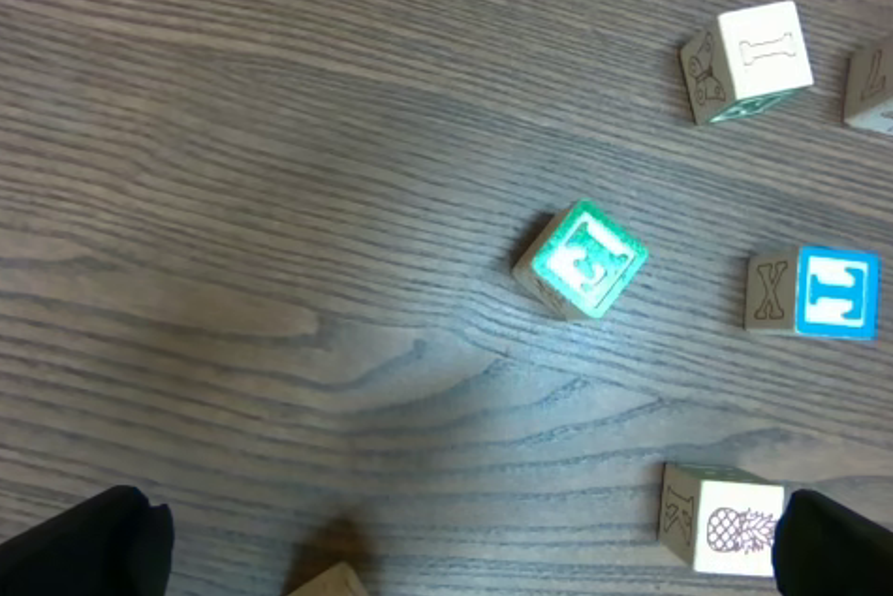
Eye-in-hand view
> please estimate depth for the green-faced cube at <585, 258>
20.2 centimetres
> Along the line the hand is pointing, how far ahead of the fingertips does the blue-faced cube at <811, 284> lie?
12.1 centimetres
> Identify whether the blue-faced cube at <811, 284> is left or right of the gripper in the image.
right
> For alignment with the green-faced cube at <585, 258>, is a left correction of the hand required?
no
